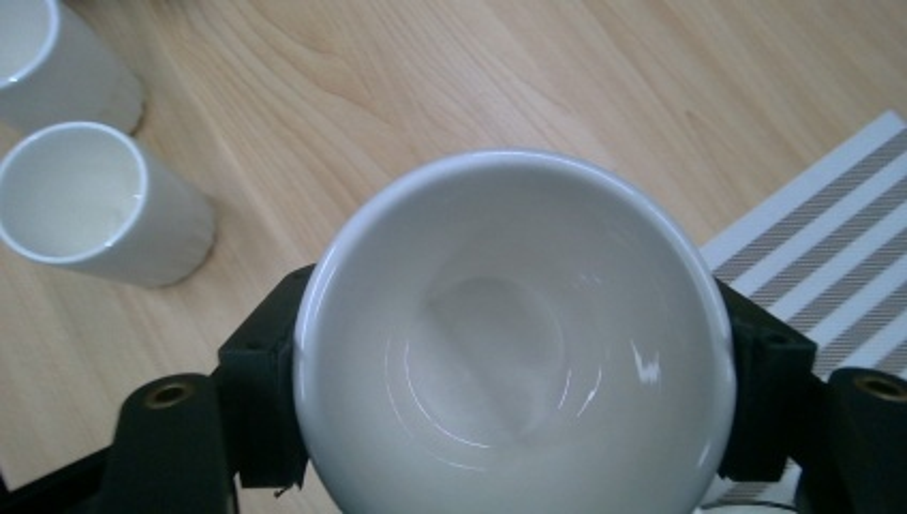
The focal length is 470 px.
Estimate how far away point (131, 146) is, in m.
0.195
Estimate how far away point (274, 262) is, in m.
0.255
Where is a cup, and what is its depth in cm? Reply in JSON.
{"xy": [105, 219], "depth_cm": 24.1}
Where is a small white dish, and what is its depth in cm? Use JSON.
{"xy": [514, 369], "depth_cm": 9.8}
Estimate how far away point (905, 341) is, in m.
0.260
